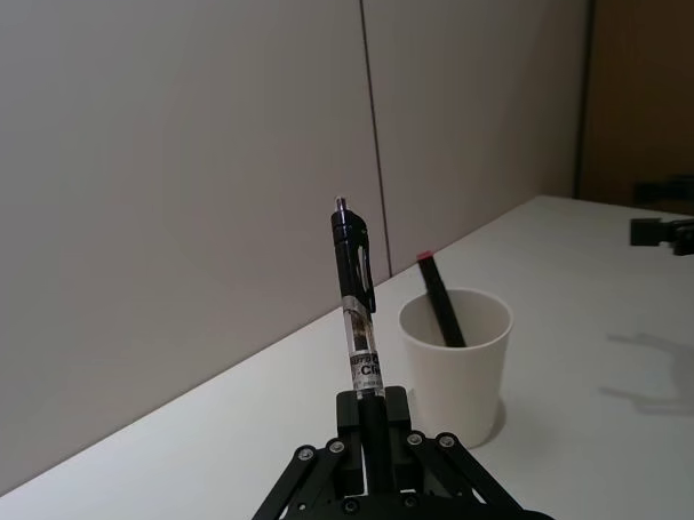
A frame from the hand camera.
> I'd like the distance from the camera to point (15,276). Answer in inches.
14.0 in.
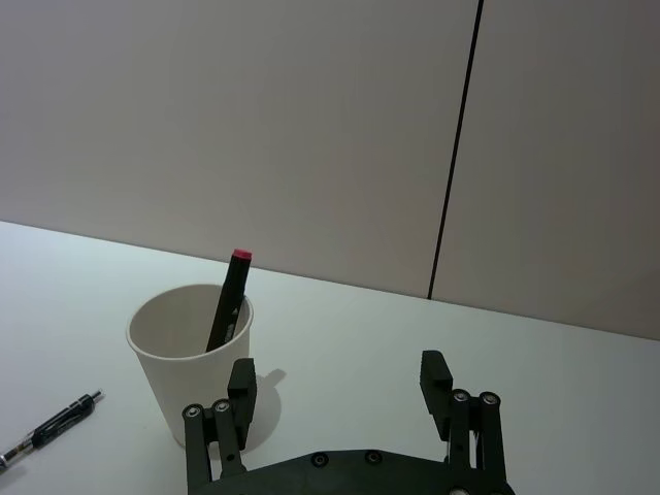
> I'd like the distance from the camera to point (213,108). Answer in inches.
18.5 in.
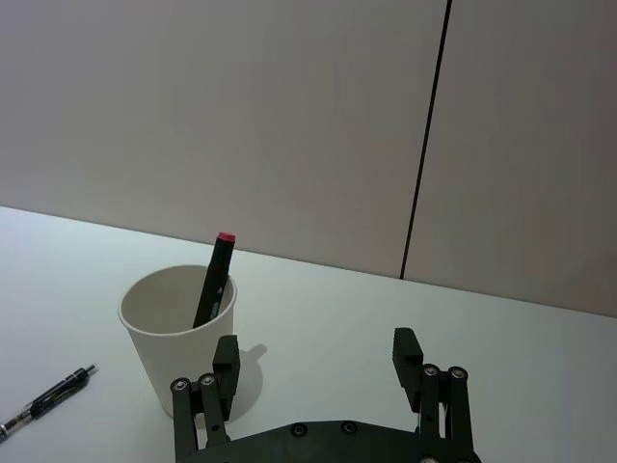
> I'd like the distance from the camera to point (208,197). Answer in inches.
21.2 in.
